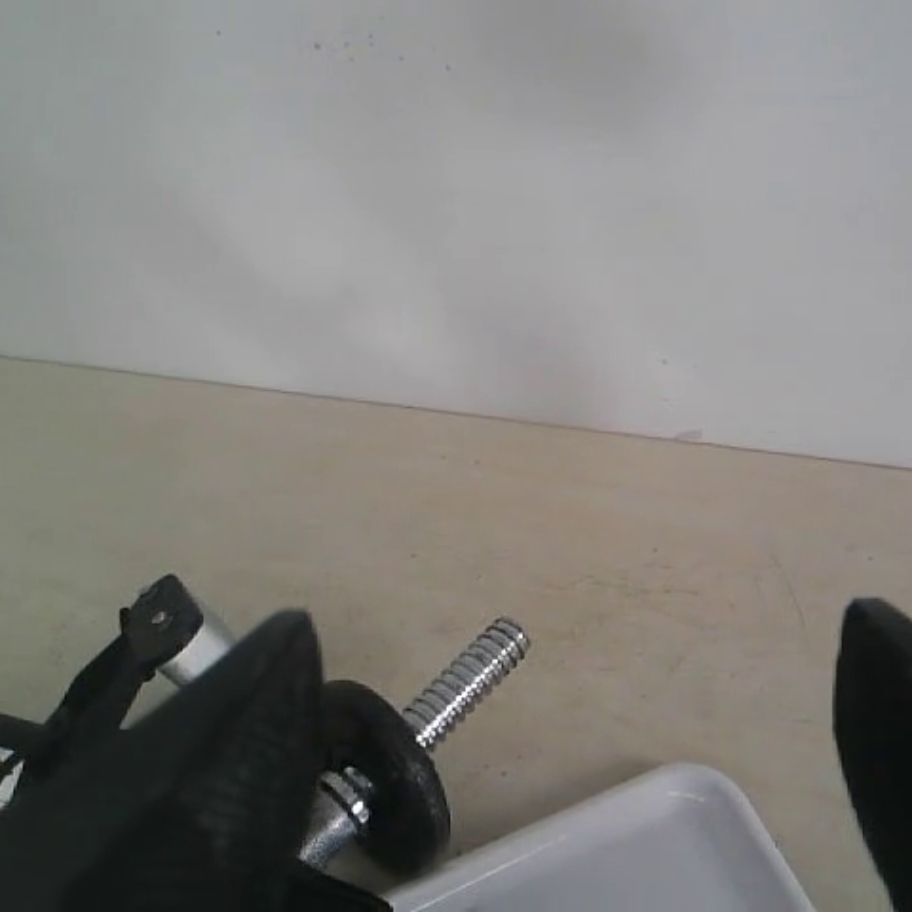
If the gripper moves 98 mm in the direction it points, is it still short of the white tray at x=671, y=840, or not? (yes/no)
yes
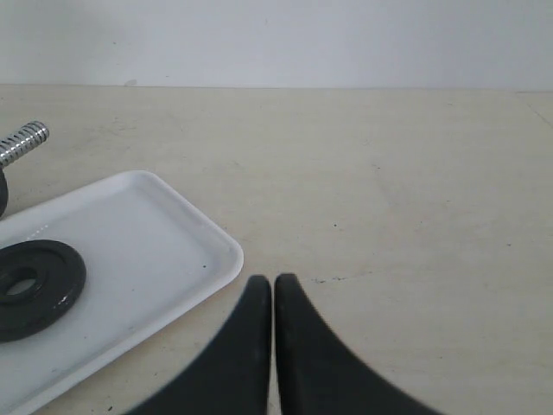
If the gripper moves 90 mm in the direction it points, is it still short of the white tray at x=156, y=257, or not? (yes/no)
yes
